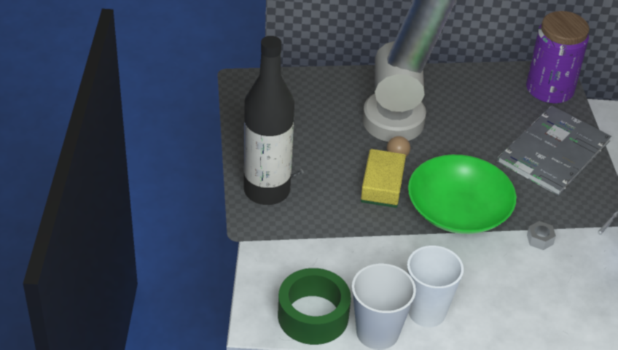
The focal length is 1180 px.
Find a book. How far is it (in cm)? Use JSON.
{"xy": [554, 149], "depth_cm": 199.3}
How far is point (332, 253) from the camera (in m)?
1.820
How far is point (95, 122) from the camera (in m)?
1.939
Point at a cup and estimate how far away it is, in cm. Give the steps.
Location: (383, 296)
Opposite edges: (363, 343), (392, 266)
Apparent size = sqrt((392 - 363)^2 + (343 - 266)^2) = 82 px
Actual size ≈ 12.0 cm
Distance = focal length * actual size / apparent size = 1180 * 12.0 / 82 = 172.7 cm
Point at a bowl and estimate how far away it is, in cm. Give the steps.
Location: (462, 194)
Opposite edges: (409, 194), (515, 194)
Apparent size = 515 - 409 = 106 px
Actual size ≈ 17.0 cm
Distance = focal length * actual size / apparent size = 1180 * 17.0 / 106 = 189.2 cm
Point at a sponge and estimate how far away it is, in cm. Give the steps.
Location: (382, 178)
Opposite edges: (365, 175), (400, 181)
Apparent size = sqrt((400 - 365)^2 + (181 - 175)^2) = 36 px
Actual size ≈ 5.9 cm
Distance = focal length * actual size / apparent size = 1180 * 5.9 / 36 = 193.4 cm
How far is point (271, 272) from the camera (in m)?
1.787
